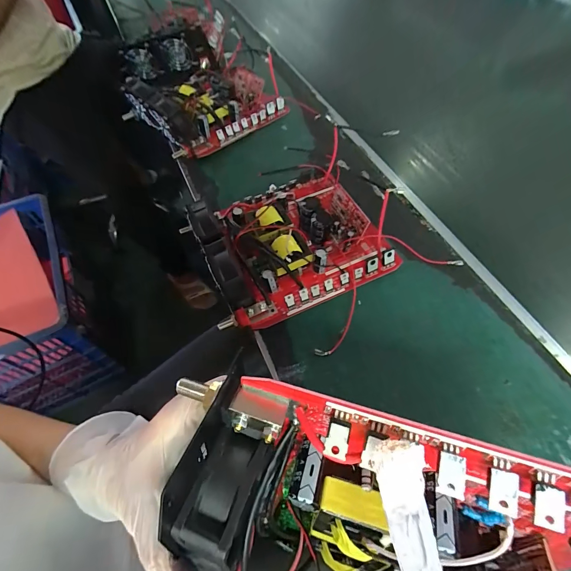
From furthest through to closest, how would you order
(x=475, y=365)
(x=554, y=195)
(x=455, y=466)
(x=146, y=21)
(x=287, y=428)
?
(x=554, y=195) → (x=146, y=21) → (x=475, y=365) → (x=287, y=428) → (x=455, y=466)

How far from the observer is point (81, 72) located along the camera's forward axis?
2.208 feet

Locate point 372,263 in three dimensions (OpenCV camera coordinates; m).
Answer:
(0.099, -0.025, 0.366)

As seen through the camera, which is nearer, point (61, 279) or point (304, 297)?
point (304, 297)

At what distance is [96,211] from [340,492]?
129.1 cm

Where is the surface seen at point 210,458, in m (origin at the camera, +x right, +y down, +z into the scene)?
(-0.035, 0.080, 0.149)

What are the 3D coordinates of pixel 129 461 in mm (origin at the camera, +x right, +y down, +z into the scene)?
(-93, 105, 192)

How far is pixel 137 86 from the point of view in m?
0.440

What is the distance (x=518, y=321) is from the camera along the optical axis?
1.142 feet

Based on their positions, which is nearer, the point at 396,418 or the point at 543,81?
the point at 396,418

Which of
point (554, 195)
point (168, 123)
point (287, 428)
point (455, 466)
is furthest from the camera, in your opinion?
point (554, 195)

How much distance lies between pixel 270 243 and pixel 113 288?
103.9 cm

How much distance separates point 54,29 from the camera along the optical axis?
712 mm

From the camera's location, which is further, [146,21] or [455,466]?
[146,21]

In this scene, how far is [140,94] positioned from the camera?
0.450 metres

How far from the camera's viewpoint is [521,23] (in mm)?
870

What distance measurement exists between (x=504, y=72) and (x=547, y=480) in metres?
1.245

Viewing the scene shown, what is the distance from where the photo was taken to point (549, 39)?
0.890m

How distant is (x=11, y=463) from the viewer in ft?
0.719

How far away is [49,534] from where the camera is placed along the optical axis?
0.193m

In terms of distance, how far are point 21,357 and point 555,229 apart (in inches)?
49.40

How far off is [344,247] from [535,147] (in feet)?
1.877

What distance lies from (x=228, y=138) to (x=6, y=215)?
0.677 meters
